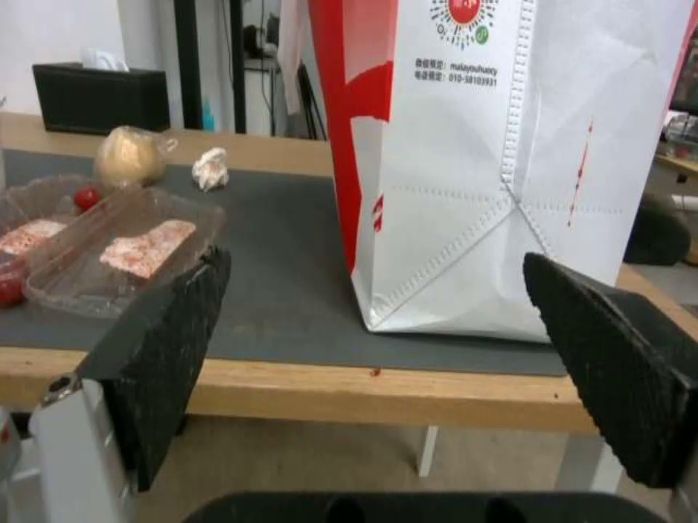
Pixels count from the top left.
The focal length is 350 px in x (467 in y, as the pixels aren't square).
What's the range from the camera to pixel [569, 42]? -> Pixel [569, 42] has a depth from the camera of 0.23 m.
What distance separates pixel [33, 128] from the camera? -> From where the picture was taken, pixel [33, 128] is about 0.74 m away.
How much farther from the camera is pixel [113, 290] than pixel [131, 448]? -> Relative to pixel [131, 448], pixel [113, 290] is further back by 0.24 m.
